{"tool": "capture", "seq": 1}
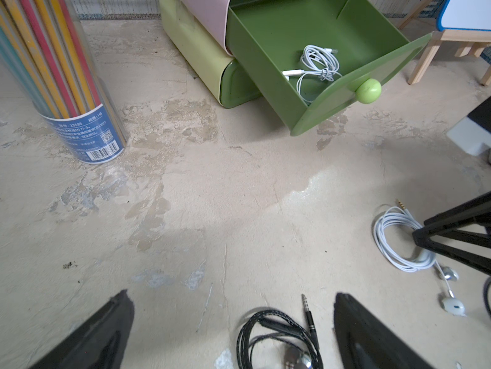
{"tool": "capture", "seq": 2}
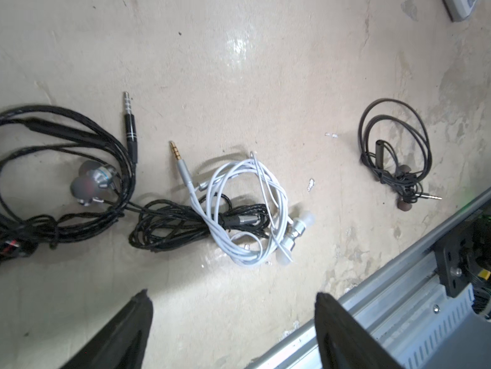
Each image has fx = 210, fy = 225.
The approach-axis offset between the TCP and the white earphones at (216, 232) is 0.042 m.
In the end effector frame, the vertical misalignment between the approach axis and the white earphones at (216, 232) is 0.003 m up.
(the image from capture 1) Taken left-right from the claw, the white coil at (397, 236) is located 0.198 m right.
